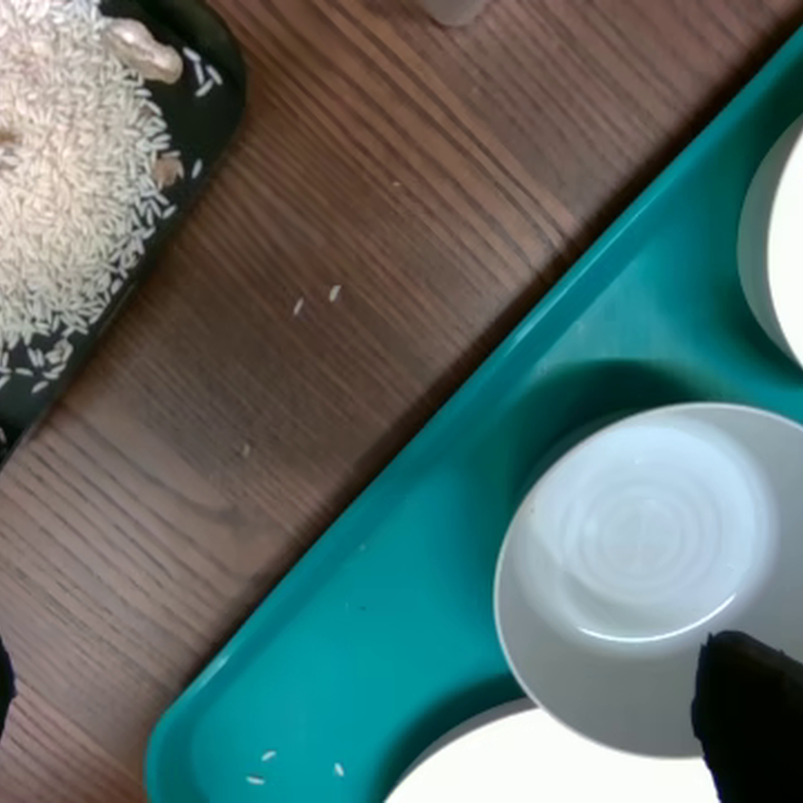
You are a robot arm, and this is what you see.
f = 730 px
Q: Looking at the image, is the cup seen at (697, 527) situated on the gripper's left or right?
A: Right
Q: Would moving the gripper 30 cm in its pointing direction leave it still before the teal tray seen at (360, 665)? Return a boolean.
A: False
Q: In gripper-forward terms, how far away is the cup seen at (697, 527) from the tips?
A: 14.6 cm
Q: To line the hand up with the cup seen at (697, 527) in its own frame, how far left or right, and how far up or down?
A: 12.5 cm right and 8.4 cm down
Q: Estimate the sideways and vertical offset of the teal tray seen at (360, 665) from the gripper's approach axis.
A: 0.2 cm right and 14.6 cm down
